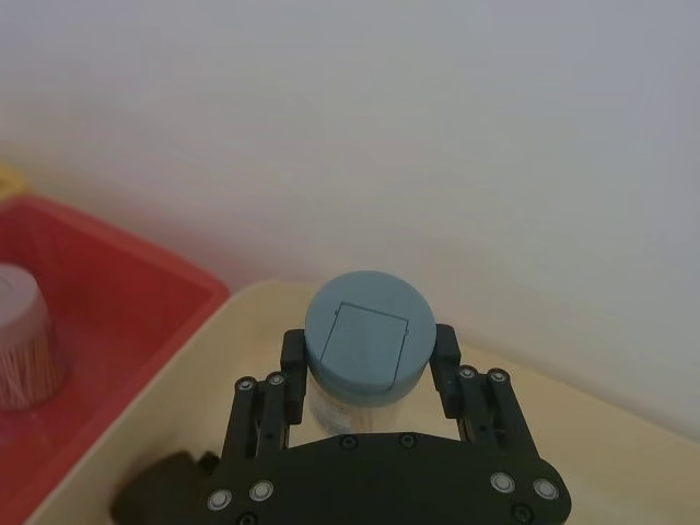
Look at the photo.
**In this picture, how far from the camera is the blue-lidded jar at pixel (361,345)?**
The blue-lidded jar at pixel (361,345) appears at a camera distance of 6.1 inches.

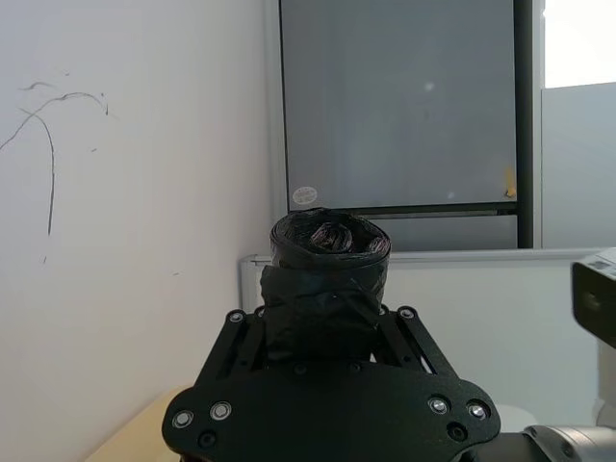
**In this picture, how far from the camera is the garbage bag at pixel (327,273)?**
The garbage bag at pixel (327,273) appears at a camera distance of 5.0 inches.

